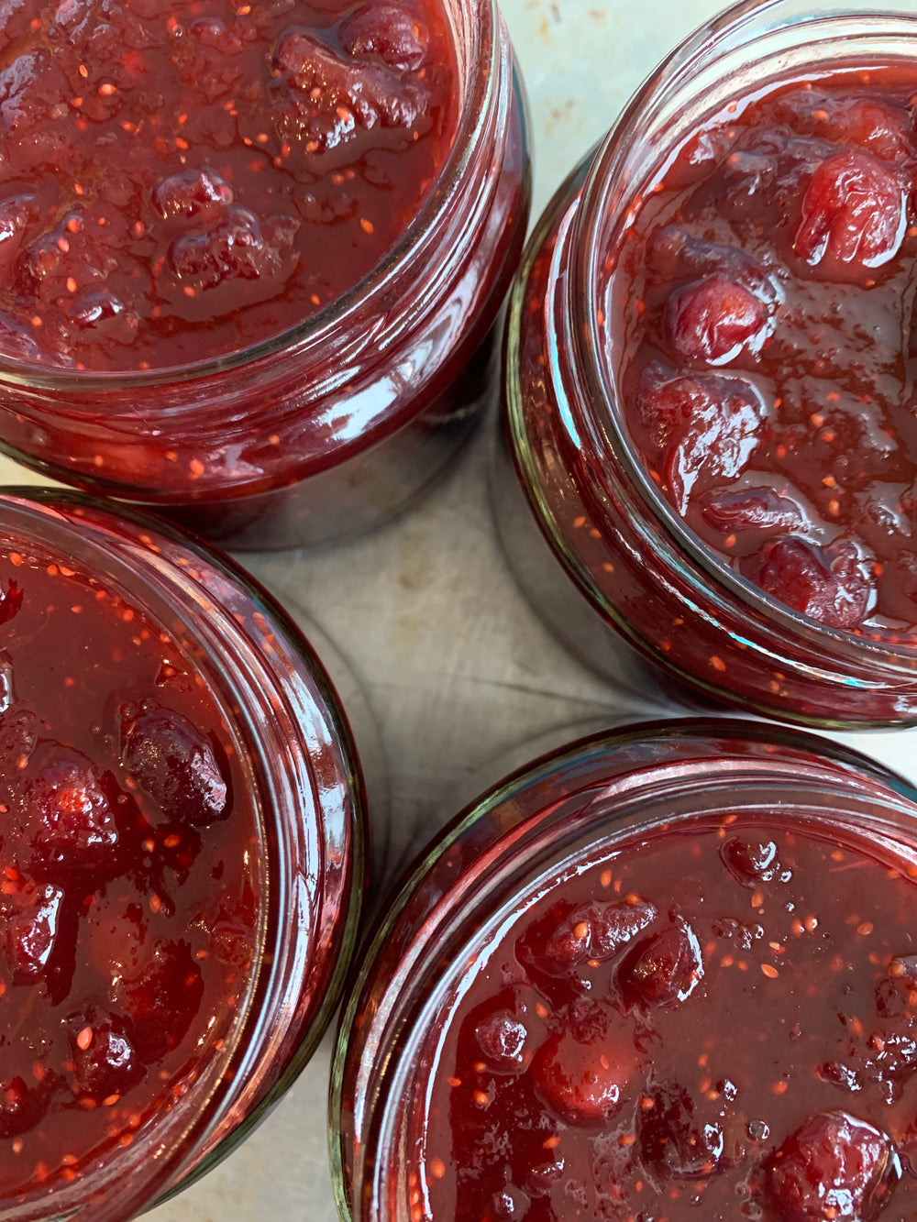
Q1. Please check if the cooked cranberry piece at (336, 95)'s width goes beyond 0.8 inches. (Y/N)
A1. N

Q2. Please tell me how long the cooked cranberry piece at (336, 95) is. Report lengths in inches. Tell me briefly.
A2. 0.6 inches.

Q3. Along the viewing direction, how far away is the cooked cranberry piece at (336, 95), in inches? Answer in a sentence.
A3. That's 5.5 inches.

